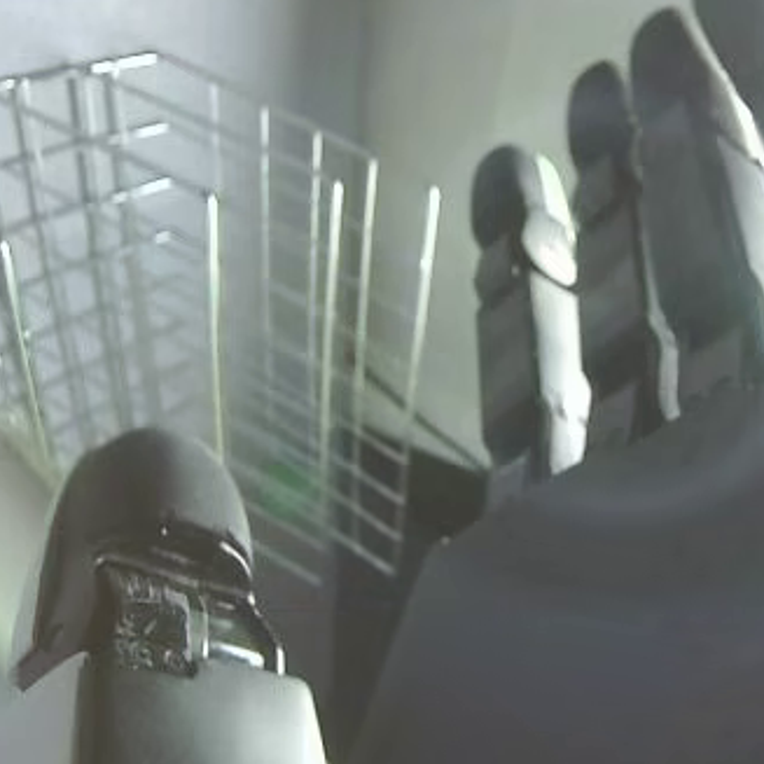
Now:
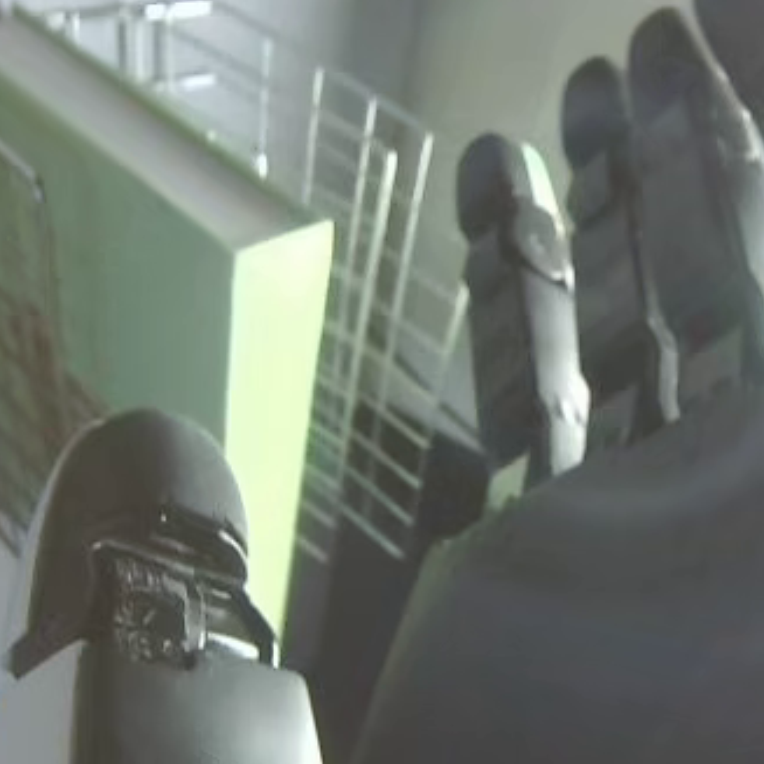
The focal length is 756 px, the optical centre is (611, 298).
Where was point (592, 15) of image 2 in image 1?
[538, 33]
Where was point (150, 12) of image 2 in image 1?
[97, 70]
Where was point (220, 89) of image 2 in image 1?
[173, 137]
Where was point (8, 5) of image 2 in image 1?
out of view
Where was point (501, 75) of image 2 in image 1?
[451, 99]
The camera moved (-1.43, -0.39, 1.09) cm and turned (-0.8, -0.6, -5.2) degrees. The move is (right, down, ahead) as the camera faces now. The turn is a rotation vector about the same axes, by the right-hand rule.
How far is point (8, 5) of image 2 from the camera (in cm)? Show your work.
Match in image 1: out of view, so can't triangulate
Depth by eye ≈ 23.3 cm
